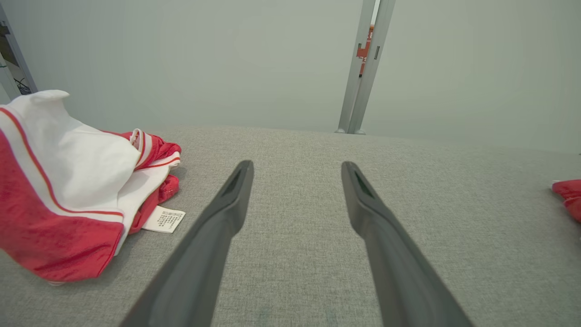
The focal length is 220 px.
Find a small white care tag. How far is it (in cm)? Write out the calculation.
Location: (164, 219)
Opposite edges: (160, 232), (166, 208)
Apparent size = √((166 − 160)² + (232 − 208)²) = 25 px
Real size ≈ 2.5 cm
Depth = focal length × real size / apparent size = 220 × 2.5 / 25 = 22.0 cm
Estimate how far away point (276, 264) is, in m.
0.188
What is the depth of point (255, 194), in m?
0.255
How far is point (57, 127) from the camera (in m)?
0.190
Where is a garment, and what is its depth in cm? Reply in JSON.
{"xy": [81, 175], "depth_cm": 18.7}
